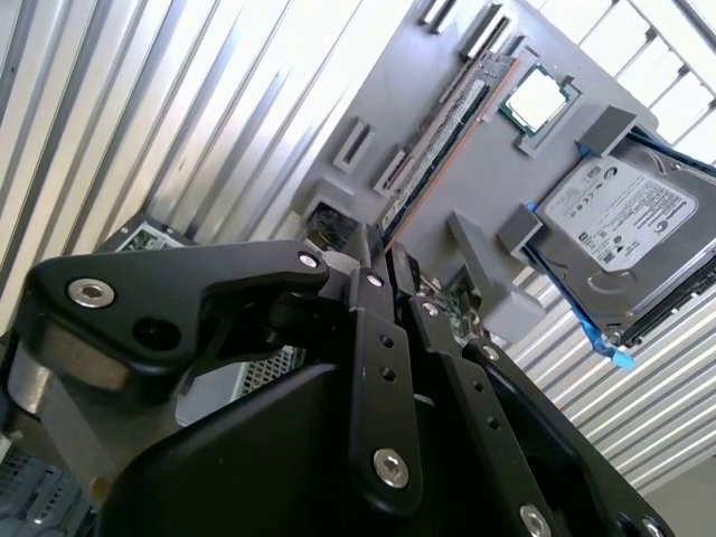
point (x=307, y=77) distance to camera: 31.7 centimeters
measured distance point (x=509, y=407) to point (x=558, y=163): 29.6 centimeters
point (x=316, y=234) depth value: 30.2 centimeters
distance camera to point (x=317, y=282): 10.5 centimeters
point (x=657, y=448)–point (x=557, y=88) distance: 45.5 centimeters
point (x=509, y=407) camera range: 10.3 centimeters
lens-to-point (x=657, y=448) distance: 52.0 centimeters
